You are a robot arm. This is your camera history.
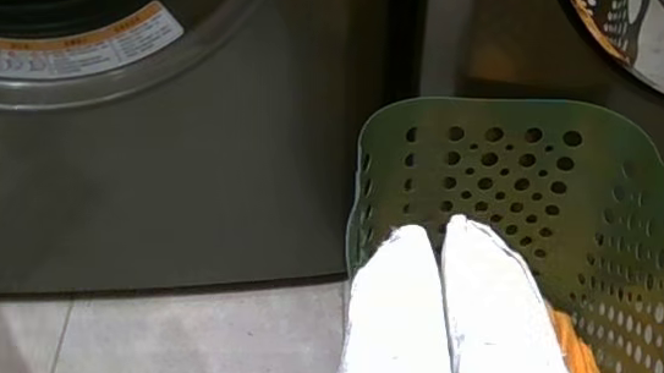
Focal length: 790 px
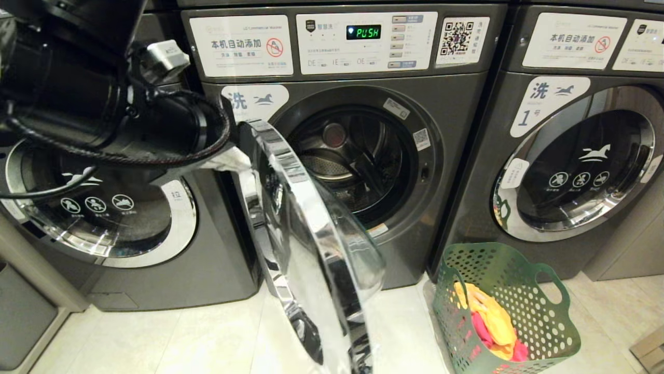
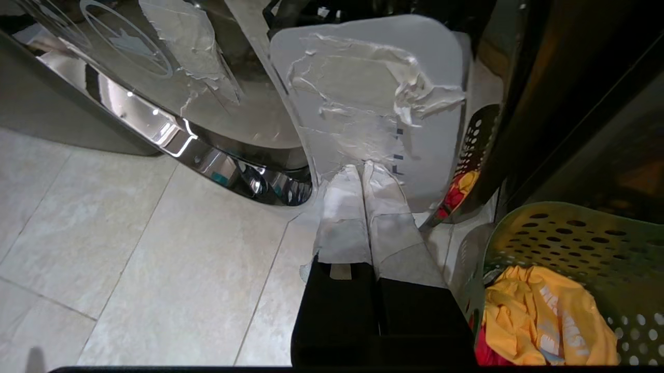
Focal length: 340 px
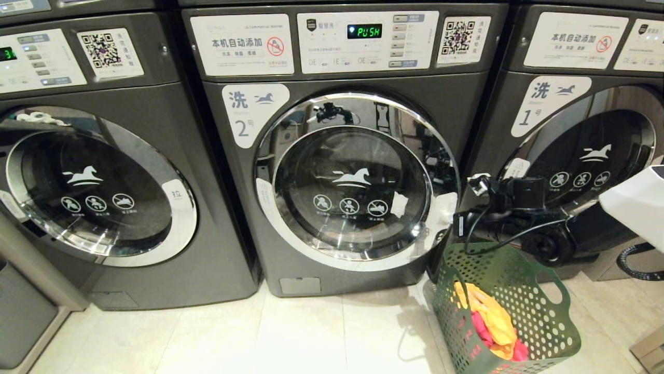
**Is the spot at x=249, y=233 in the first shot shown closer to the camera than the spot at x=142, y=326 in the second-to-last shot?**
No

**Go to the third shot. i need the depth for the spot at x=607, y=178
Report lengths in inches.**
Approx. 14.0 inches

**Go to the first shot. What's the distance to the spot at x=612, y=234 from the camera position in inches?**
Approx. 31.7 inches

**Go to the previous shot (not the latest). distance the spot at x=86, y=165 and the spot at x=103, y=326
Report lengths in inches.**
Approx. 17.7 inches

